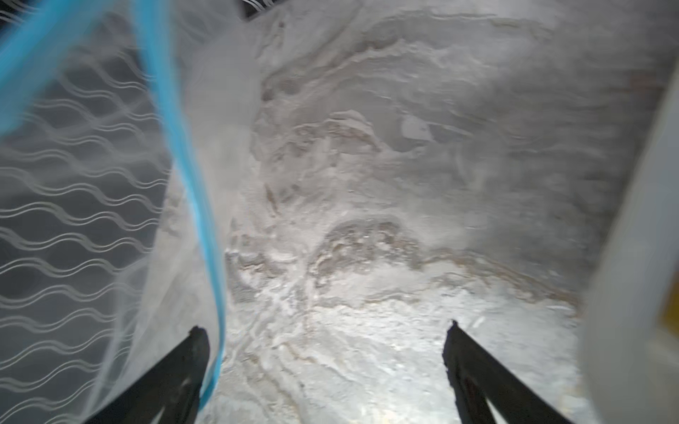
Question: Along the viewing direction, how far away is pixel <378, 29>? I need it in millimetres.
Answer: Relative to the camera, pixel <378, 29> sits at a depth of 263 millimetres.

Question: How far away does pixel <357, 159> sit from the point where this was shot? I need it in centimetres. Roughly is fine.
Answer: The estimated depth of pixel <357, 159> from the camera is 25 centimetres.

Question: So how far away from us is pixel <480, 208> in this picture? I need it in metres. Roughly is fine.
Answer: The range from the camera to pixel <480, 208> is 0.18 metres.

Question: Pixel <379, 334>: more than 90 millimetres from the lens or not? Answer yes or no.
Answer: Yes

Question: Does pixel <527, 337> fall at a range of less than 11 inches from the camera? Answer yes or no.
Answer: Yes

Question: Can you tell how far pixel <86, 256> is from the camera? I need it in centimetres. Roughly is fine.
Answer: The camera sees pixel <86, 256> at a depth of 42 centimetres.

